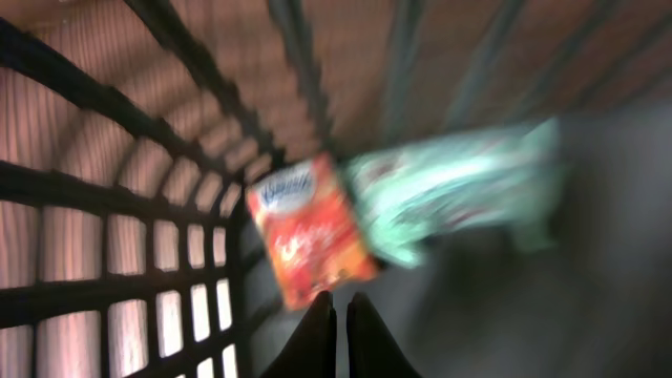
<question>Is the mint-green packet at <446, 184> farther right than the robot hand? Return a boolean.</question>
<answer>True</answer>
<question>Gripper fingertips to the red-orange packet at <297, 200>, straight line: at most 7 centimeters? Return a boolean.</question>
<answer>False</answer>
